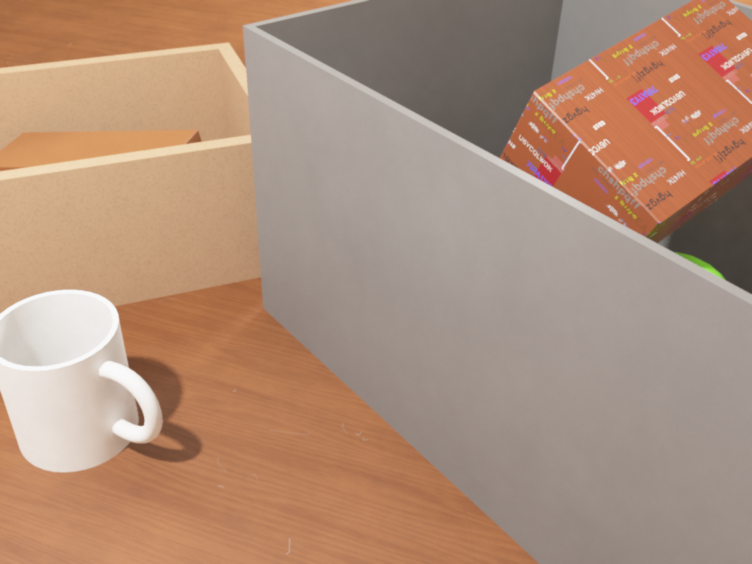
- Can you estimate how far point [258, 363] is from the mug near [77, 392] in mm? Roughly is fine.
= 145
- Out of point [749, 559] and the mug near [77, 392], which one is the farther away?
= mug near [77, 392]
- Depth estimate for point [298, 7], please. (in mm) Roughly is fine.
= 1213
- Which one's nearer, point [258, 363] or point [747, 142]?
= point [747, 142]
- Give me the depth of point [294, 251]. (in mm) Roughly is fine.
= 569
